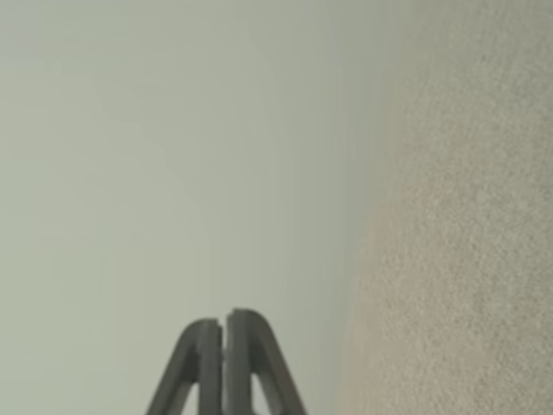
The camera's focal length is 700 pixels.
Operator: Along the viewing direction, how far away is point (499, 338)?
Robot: Around 24.7 cm.
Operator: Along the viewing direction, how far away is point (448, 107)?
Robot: Around 29.3 cm.
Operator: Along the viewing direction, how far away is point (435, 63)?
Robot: Around 30.7 cm.
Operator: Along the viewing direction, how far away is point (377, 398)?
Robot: Around 39.1 cm.
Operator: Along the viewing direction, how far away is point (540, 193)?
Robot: Around 22.3 cm.
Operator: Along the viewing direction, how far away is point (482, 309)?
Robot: Around 26.0 cm.
